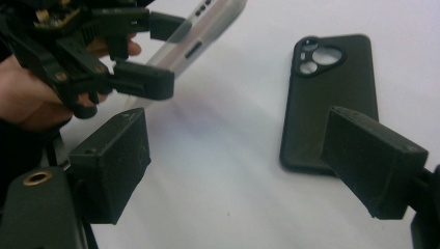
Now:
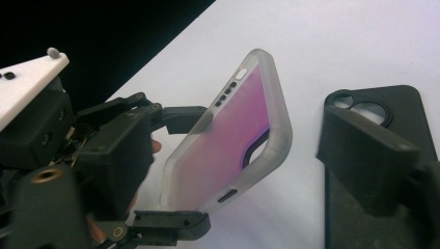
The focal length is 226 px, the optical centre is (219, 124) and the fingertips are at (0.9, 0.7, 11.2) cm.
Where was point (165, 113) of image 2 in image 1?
[151, 15]
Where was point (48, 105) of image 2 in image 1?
out of view
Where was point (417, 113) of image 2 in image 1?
[366, 56]
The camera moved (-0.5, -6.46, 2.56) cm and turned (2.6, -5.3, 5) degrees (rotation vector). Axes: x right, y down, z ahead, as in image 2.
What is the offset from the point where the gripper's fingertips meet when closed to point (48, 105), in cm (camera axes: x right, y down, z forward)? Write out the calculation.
Match in image 1: out of view, so can't triangulate
Estimated depth ~ 13.1 cm
Right of the camera = (x - centre x) * depth / focal length = (48 - 219) * 13.1 / 226 = -9.9 cm
Down from the camera = (y - centre y) * depth / focal length = (105 - 124) * 13.1 / 226 = -1.1 cm
From the fingertips = (right, down, depth) - fingertips = (-9.9, -1.1, 13.1) - (0.9, 0.7, 11.2) = (-10.8, -1.8, 1.9) cm
Is that point where the fingertips would close? no
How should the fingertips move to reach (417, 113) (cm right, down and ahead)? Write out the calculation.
Match in image 1: (366, 56)
Lens distortion: small
Corrected for the turn = (366, 56) rotated by (-2.6, 5.3, -5) degrees = (389, 49)
Parallax in y = 49 - 113 = -64 px
Pixels from centre = 49 - 124 = -75 px
Depth = (focal length * move down - pixels from centre * move ahead) / parallax = (226 * (-6.46) - (-75) * 2.56) / (-64) = (-1459.96 - (-192)) / (-64) = -1267.96 / (-64) = 19.8 cm
Right of the camera ~ 17.5 cm
Down from the camera ~ -0.9 cm
From the fingertips = (right, down, depth) - fingertips = (17.5, -0.9, 19.8) - (0.9, 0.7, 11.2) = (16.6, -1.6, 8.6) cm
Is that point where the fingertips would close? no
